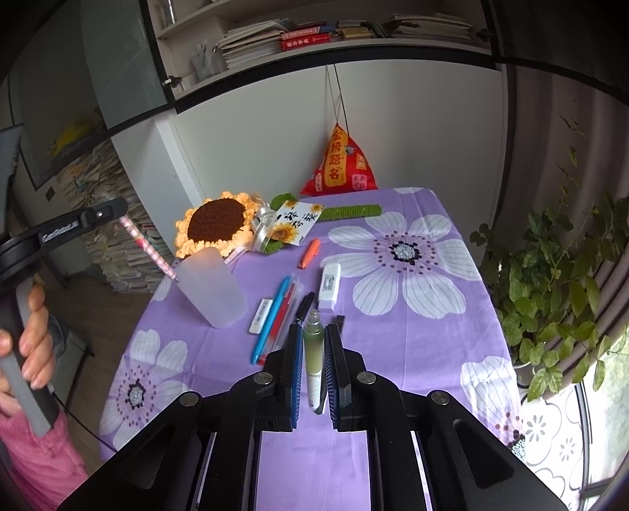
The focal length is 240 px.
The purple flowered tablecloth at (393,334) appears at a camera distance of 10.7 in.
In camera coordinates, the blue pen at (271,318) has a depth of 12.5 in.
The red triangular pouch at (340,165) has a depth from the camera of 21.7 in.
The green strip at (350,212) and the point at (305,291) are 7.4 in apart.
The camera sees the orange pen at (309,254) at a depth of 15.5 in.
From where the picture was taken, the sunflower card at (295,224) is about 17.1 in away.
